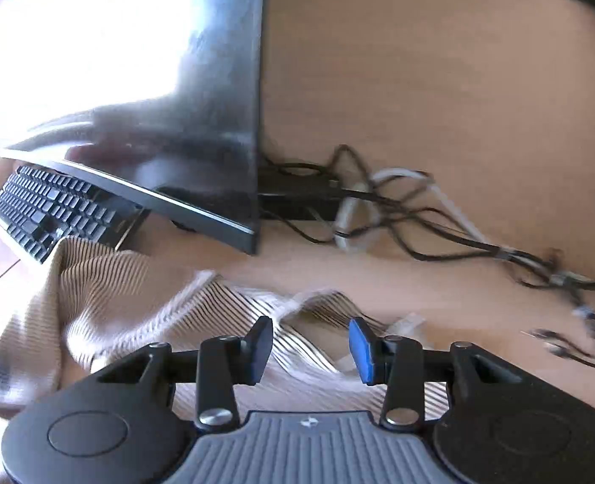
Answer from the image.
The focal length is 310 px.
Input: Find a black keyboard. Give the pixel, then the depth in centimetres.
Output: <51, 212>, 32.2 centimetres
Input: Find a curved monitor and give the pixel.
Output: <135, 89>
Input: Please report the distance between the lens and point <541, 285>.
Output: Roughly 26.1 centimetres.
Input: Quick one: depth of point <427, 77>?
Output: It's roughly 26.2 centimetres from the lens.
